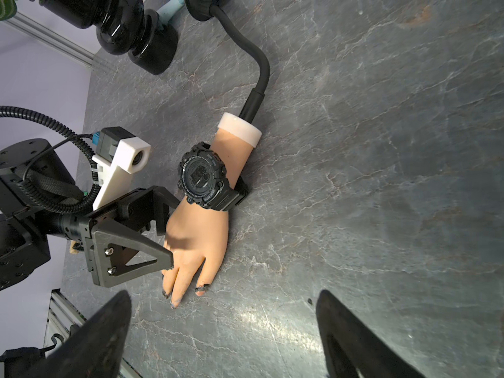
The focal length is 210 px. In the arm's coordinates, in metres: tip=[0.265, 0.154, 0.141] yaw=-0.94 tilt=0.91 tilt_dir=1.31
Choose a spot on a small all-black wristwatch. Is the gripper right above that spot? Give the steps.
Small all-black wristwatch: at (202, 178)
Where the gripper would land: (314, 266)
Error right in the picture ≈ -0.076 m
Error up in the picture ≈ 0.077 m
Picture right, in the arm's axes = (cos(yaw), sin(yaw)) = (cos(-0.94), sin(-0.94)) = (0.590, -0.808)
Picture up, in the arm's axes = (-sin(yaw), cos(yaw)) = (0.808, 0.590)
Move = error right * picture right + error up * picture up = -0.076 * (0.590, -0.808) + 0.077 * (0.808, 0.590) = (0.017, 0.107) m
Target = tip + move = (0.265, 0.154) + (0.017, 0.107) = (0.282, 0.261) m
Length of the move = sqrt(0.017^2 + 0.107^2) = 0.108 m
Lined up (within 0.02 m)? 0.108 >= 0.02, so no
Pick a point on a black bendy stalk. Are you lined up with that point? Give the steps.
Black bendy stalk: at (263, 76)
Where the gripper would land: (314, 266)
Error right in the picture ≈ -0.035 m
Error up in the picture ≈ 0.190 m
Picture right, in the arm's axes = (cos(yaw), sin(yaw)) = (cos(-0.94), sin(-0.94)) = (0.590, -0.808)
Picture up, in the arm's axes = (-sin(yaw), cos(yaw)) = (0.808, 0.590)
Move = error right * picture right + error up * picture up = -0.035 * (0.590, -0.808) + 0.190 * (0.808, 0.590) = (0.133, 0.140) m
Target = tip + move = (0.265, 0.154) + (0.133, 0.140) = (0.398, 0.294) m
Length of the move = sqrt(0.133^2 + 0.140^2) = 0.193 m
Lined up (within 0.02 m)? 0.193 >= 0.02, so no
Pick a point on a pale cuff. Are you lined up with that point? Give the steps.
Pale cuff: at (240, 129)
Where the gripper would land: (314, 266)
Error right in the picture ≈ -0.052 m
Error up in the picture ≈ 0.127 m
Picture right, in the arm's axes = (cos(yaw), sin(yaw)) = (cos(-0.94), sin(-0.94)) = (0.590, -0.808)
Picture up, in the arm's axes = (-sin(yaw), cos(yaw)) = (0.808, 0.590)
Move = error right * picture right + error up * picture up = -0.052 * (0.590, -0.808) + 0.127 * (0.808, 0.590) = (0.072, 0.117) m
Target = tip + move = (0.265, 0.154) + (0.072, 0.117) = (0.337, 0.271) m
Length of the move = sqrt(0.072^2 + 0.117^2) = 0.137 m
Lined up (within 0.02 m)? 0.137 >= 0.02, so no
